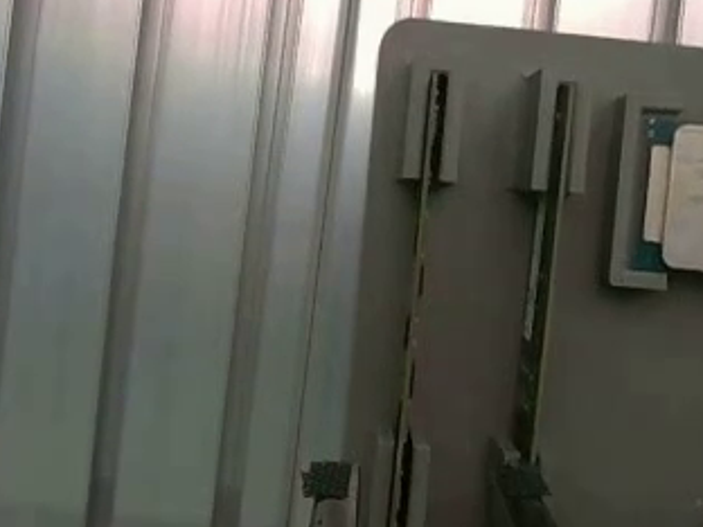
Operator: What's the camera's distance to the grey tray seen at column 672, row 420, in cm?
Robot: About 27.5 centimeters.
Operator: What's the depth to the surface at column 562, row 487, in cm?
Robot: About 27.6 centimeters.
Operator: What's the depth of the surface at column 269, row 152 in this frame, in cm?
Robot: About 28.2 centimeters.
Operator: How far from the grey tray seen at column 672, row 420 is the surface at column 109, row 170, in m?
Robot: About 0.193 meters.
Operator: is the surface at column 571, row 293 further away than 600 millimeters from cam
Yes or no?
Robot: No.
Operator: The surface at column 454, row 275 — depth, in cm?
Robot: About 27.2 centimeters.
